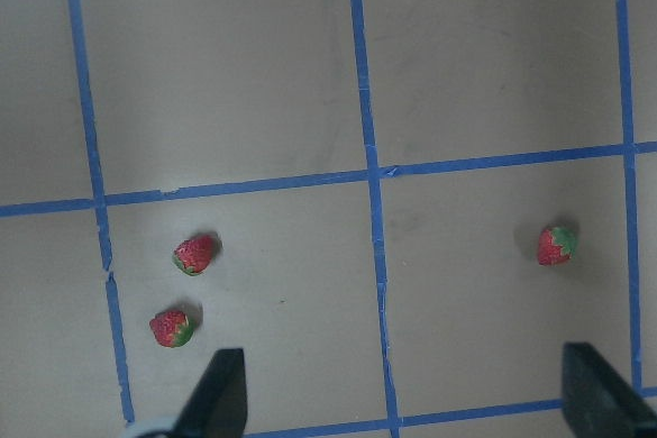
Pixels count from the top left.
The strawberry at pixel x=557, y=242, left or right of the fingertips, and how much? 16 cm right
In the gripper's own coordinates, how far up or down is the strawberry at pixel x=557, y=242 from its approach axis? 4 cm down
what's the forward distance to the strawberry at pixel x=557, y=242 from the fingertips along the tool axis 29 cm
